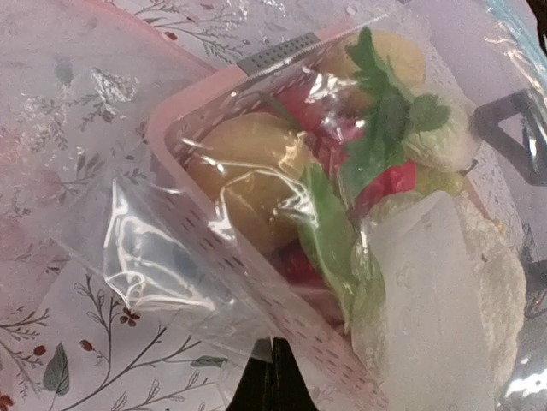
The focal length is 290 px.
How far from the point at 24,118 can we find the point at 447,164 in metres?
0.272

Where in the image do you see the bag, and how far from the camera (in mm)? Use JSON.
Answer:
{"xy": [154, 257], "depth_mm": 163}

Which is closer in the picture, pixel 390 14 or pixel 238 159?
pixel 238 159

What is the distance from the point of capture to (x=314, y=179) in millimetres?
130

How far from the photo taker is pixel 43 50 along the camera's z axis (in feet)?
0.543

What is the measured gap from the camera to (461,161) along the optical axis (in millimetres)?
137

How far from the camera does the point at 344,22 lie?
38.4cm

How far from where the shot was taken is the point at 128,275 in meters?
0.156

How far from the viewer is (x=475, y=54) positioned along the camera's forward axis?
0.543 meters

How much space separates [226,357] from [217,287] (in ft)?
0.158

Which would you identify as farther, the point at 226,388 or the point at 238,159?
the point at 226,388

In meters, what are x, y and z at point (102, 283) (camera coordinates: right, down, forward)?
(-0.099, 0.049, 0.149)

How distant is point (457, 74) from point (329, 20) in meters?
0.466

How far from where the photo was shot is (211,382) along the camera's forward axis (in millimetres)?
158

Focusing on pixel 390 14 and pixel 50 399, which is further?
pixel 390 14

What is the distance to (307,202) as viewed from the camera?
0.418 ft

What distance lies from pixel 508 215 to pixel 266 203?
0.628 meters

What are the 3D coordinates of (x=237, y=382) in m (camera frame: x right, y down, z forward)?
(-0.022, 0.118, 0.165)
